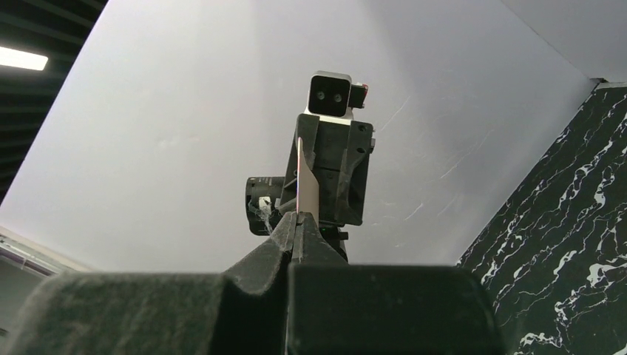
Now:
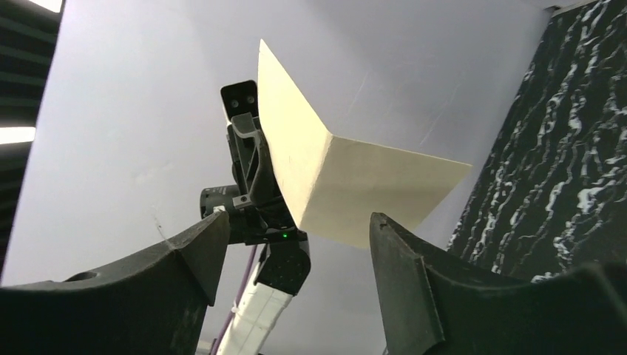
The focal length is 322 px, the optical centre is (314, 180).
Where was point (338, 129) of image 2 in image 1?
hidden
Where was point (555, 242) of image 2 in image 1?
[556, 306]
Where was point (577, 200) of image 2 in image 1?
[588, 272]
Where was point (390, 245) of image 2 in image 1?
on the gripper
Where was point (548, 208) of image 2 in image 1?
[556, 272]
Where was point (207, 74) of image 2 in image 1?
[254, 57]
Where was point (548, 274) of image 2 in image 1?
[542, 335]
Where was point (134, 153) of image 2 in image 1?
[164, 117]
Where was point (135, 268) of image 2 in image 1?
on the gripper
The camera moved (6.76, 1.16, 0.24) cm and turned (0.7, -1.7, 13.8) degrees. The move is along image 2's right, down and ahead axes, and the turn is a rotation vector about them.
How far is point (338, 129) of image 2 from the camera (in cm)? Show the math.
In image 1: hidden, so can't triangulate
Estimated depth ~ 72.7 cm
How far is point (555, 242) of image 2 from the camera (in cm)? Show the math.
In image 1: (556, 306)
Lens distortion: small
With the camera's turn undone = (556, 306) rotated by (-0.7, 1.7, -13.8) degrees = (597, 249)
Shift in x = 597 - 555 = 42 px
Pixels from centre = 597 - 314 = 283 px
Depth = (focal length * move right - pixels from centre * move ahead) / shift = (322 * 6.76 - 283 * 0.24) / 42 = (2176.72 - 67.92) / 42 = 2108.8 / 42 = 50.2 cm
